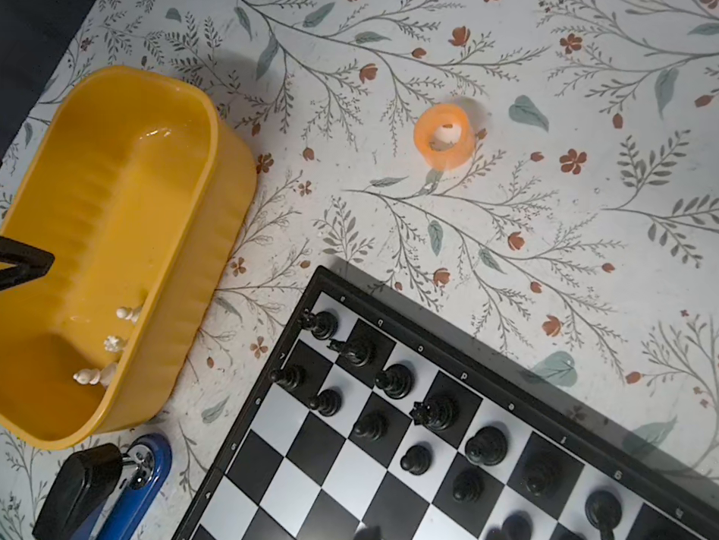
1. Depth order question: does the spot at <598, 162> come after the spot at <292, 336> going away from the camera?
No
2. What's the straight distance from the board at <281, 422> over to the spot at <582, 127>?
Around 0.265 m.
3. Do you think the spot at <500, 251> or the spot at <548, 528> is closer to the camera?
Should be the spot at <548, 528>.
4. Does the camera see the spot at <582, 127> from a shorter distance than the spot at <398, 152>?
Yes
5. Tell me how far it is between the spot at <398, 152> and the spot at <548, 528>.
It's about 0.245 m.
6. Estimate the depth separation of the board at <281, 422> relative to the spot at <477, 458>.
About 0.072 m further away.
